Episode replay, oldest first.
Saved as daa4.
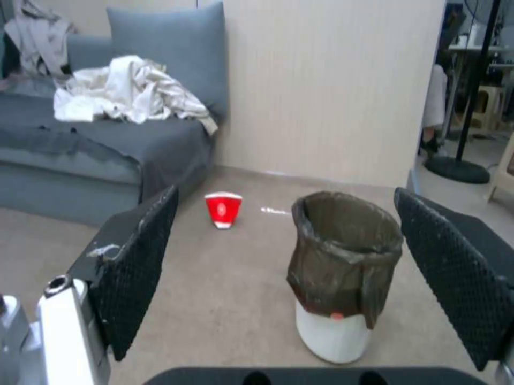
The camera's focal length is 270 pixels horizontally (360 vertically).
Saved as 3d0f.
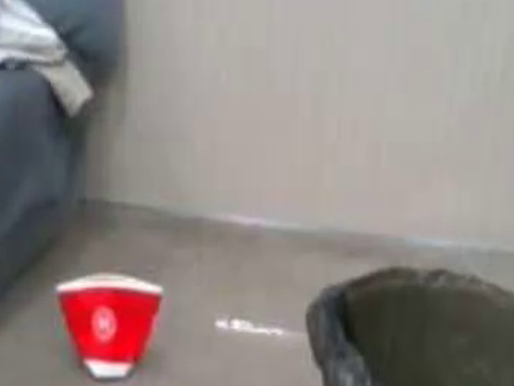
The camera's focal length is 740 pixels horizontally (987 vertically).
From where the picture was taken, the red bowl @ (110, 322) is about 103 cm away.
